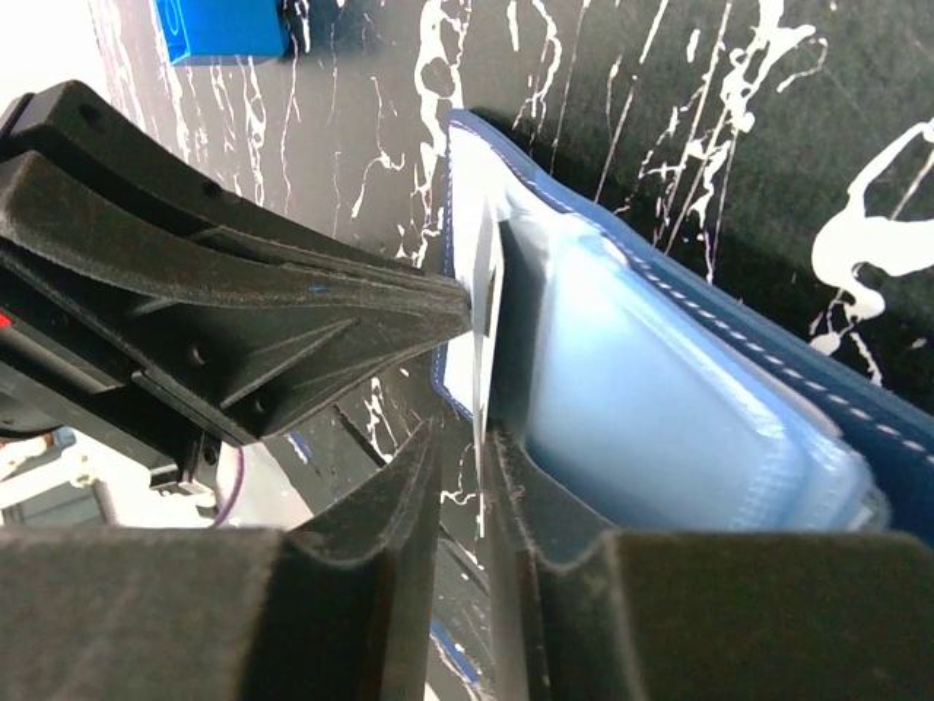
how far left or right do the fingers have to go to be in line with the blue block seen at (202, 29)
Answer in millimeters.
100 millimeters left
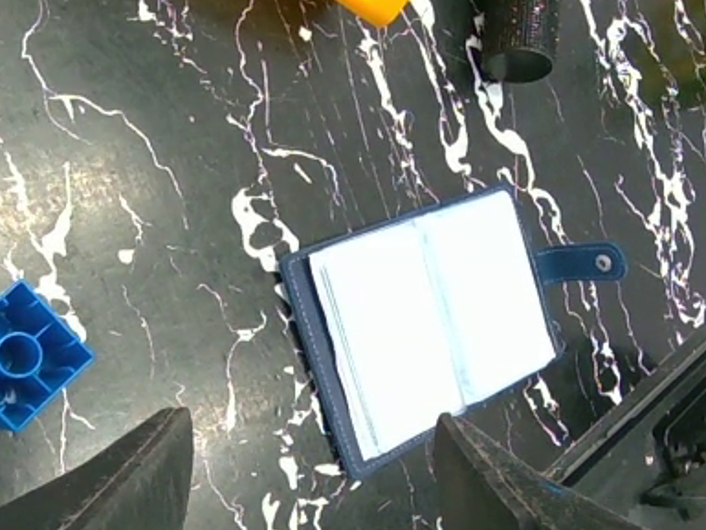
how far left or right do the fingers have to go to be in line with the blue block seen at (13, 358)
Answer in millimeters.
89 millimeters left
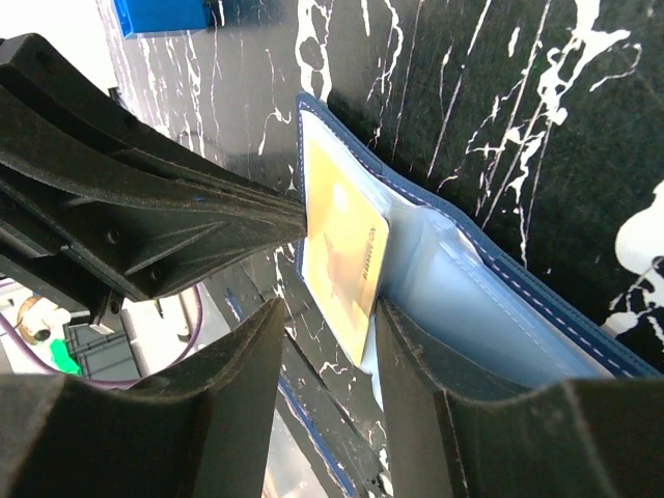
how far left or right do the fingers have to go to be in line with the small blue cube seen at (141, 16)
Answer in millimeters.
94 millimeters left
